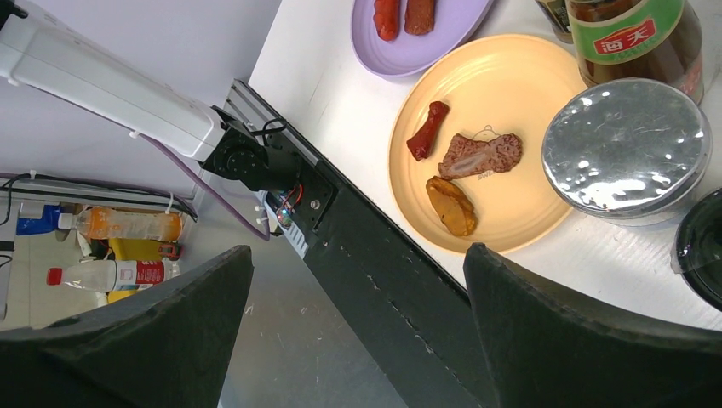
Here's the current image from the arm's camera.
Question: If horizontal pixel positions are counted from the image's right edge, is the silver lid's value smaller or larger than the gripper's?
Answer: smaller

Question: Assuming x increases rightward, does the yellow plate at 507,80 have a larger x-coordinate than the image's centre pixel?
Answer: yes

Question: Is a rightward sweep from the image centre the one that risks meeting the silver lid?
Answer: yes

